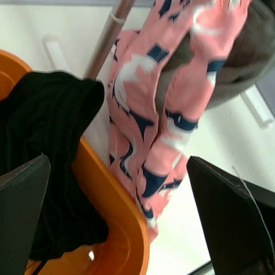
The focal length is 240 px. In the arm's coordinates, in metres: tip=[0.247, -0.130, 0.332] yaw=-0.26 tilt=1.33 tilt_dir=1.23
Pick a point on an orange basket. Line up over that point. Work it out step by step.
Orange basket: at (110, 190)
Going straight down, the gripper lands at: (69, 206)
Error right in the picture ~ 0.048 m
Error up in the picture ~ 0.020 m
Picture right, in the arm's axes = (cos(yaw), sin(yaw)) = (cos(-0.26), sin(-0.26)) = (0.966, -0.257)
Picture up, in the arm's axes = (-sin(yaw), cos(yaw)) = (0.257, 0.966)
Move = error right * picture right + error up * picture up = 0.048 * (0.966, -0.257) + 0.020 * (0.257, 0.966) = (0.052, 0.007) m
Target = tip + move = (0.247, -0.130) + (0.052, 0.007) = (0.299, -0.123) m
Distance to move = sqrt(0.052**2 + 0.007**2) = 0.052 m
Lined up before the move (within 0.02 m)? 0.052 >= 0.02, so no
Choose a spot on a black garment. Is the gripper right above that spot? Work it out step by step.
Black garment: at (30, 122)
Going straight down, the gripper lands at: (69, 206)
Error right in the picture ~ -0.067 m
Error up in the picture ~ 0.098 m
Picture right, in the arm's axes = (cos(yaw), sin(yaw)) = (cos(-0.26), sin(-0.26)) = (0.966, -0.257)
Picture up, in the arm's axes = (-sin(yaw), cos(yaw)) = (0.257, 0.966)
Move = error right * picture right + error up * picture up = -0.067 * (0.966, -0.257) + 0.098 * (0.257, 0.966) = (-0.040, 0.112) m
Target = tip + move = (0.247, -0.130) + (-0.040, 0.112) = (0.207, -0.018) m
Distance to move = sqrt((-0.040)**2 + 0.112**2) = 0.119 m
Lined up (within 0.02 m)? 0.119 >= 0.02, so no
